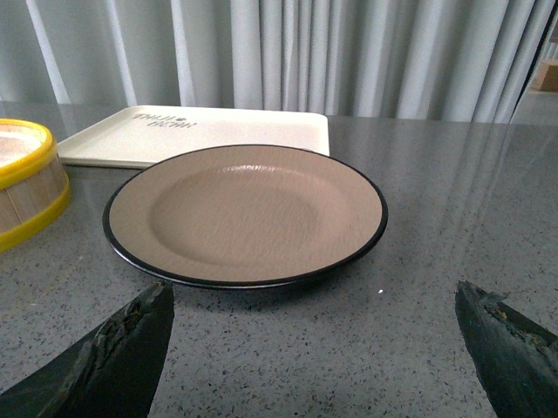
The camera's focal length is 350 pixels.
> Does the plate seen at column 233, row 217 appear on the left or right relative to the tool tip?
left
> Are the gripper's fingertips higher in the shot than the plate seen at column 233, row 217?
no
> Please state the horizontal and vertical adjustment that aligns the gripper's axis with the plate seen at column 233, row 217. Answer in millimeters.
50 left, then 88 down
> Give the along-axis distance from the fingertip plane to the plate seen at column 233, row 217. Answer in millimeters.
190
